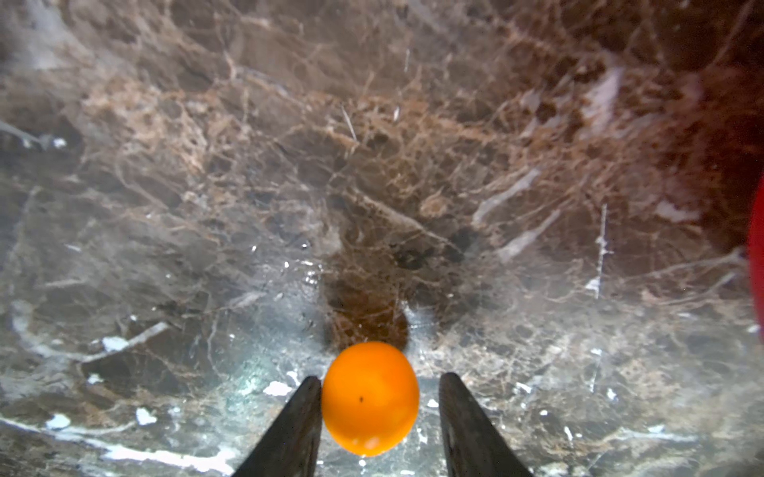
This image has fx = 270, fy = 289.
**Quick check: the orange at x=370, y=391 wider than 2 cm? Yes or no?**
Yes.

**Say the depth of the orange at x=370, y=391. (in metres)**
0.083

